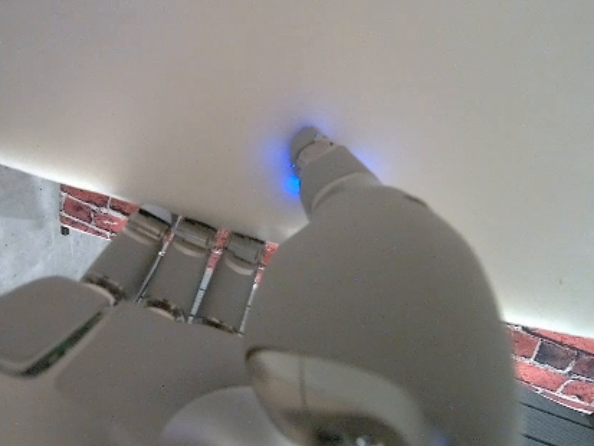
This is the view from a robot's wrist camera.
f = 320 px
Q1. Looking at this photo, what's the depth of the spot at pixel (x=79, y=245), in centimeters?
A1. approximately 102.3 cm

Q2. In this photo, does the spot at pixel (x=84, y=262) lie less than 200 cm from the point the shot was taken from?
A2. yes

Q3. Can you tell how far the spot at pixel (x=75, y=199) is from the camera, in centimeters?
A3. approximately 79.4 cm

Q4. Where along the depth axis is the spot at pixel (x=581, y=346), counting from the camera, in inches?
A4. approximately 35.5 in

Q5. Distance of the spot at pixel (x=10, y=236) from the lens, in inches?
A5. approximately 27.8 in

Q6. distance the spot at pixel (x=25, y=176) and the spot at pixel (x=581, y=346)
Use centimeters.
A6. approximately 143.8 cm

